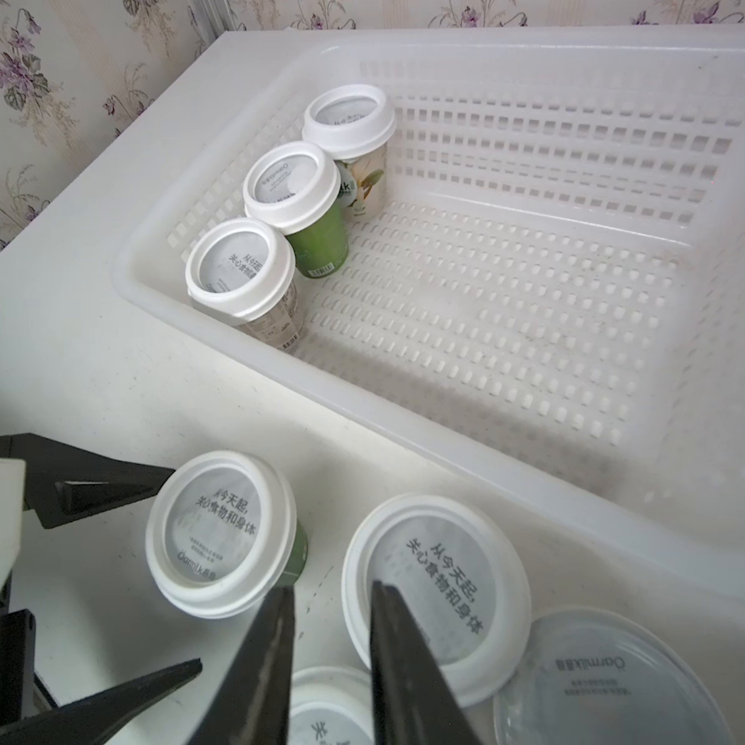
[request] To come at the yogurt cup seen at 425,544 from its side facing away from the gripper, should you approach it from its right or left, in the camera's view?
[reply] right
[request] Would cropping away the left half of the photo leave the part of the white basket seen at 619,303 in it?
[reply] yes
